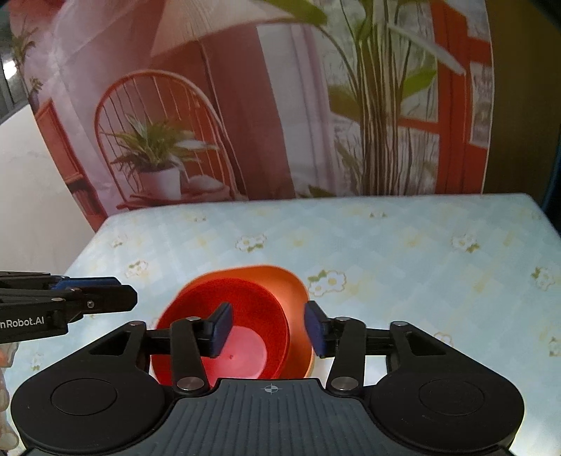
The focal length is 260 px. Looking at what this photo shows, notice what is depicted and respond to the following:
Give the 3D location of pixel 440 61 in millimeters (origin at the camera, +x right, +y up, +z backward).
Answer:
(257, 274, -256)

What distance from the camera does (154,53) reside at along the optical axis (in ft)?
1.210

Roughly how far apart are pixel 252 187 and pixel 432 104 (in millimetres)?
388

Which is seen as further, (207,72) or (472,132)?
(207,72)

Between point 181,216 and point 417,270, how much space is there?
1.363 feet

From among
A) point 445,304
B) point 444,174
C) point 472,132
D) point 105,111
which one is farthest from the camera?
point 105,111

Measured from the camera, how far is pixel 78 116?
509mm

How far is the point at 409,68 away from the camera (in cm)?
28.6

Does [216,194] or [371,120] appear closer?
[371,120]

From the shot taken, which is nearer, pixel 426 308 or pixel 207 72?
pixel 426 308

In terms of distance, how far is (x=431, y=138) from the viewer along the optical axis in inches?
13.52

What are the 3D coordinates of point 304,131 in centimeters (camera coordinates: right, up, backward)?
(6.2, 19.7, -42.5)

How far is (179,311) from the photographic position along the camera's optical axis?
0.613ft

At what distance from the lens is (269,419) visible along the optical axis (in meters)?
0.046

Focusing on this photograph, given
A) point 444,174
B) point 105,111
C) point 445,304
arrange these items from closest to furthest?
point 445,304
point 444,174
point 105,111

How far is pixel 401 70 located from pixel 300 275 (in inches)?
13.39

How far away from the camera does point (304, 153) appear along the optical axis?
45.5cm

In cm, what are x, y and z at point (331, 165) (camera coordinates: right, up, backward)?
(11.3, 14.5, -45.4)

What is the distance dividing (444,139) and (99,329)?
2.010 ft

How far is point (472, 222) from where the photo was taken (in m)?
0.299

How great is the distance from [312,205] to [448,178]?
256 millimetres

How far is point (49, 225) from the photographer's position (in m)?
0.802

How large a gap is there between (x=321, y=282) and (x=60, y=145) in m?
0.862
